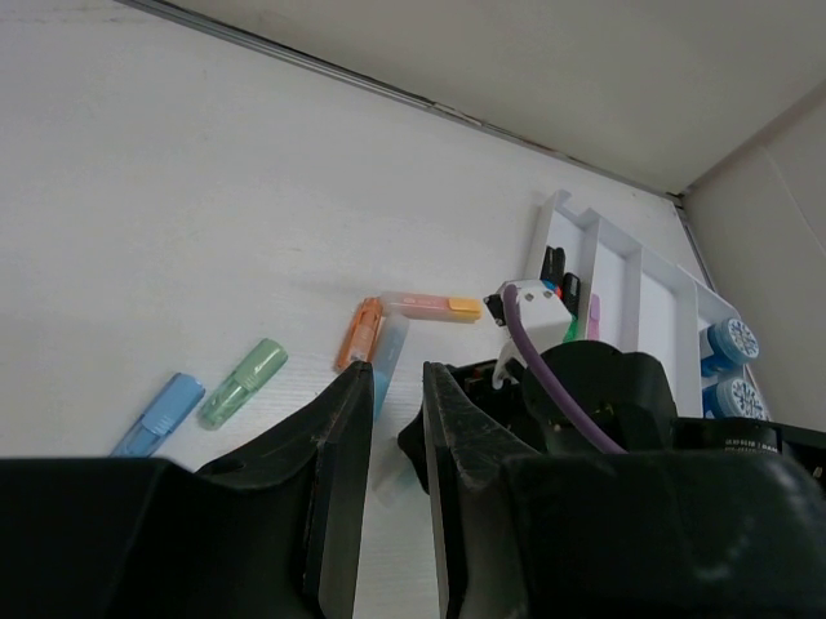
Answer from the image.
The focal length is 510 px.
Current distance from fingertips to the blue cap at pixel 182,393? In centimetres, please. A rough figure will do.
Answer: About 28 cm from the blue cap at pixel 182,393.
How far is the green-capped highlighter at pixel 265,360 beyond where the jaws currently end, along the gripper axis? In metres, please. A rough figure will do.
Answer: Still 0.15 m.
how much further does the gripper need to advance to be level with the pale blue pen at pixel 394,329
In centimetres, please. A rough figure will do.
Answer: Estimated 22 cm.
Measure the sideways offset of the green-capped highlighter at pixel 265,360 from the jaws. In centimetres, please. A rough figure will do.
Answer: Close to 12 cm left.
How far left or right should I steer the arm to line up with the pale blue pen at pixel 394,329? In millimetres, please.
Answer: Probably 15 mm left.
